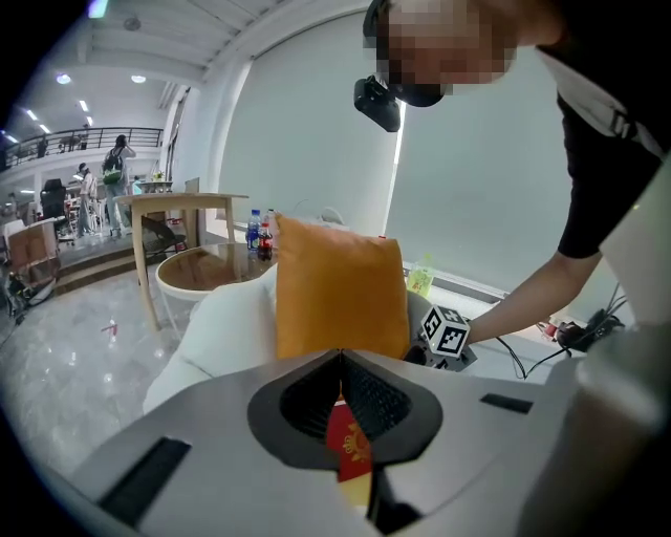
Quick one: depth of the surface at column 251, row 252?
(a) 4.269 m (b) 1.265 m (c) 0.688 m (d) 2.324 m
c

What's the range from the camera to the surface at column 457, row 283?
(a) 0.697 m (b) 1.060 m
a

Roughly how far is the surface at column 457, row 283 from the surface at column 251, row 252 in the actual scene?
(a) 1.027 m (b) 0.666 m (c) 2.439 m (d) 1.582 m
a

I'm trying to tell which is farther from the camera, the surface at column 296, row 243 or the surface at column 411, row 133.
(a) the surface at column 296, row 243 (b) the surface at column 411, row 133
b

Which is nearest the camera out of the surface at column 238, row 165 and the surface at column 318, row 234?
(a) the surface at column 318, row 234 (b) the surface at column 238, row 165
a

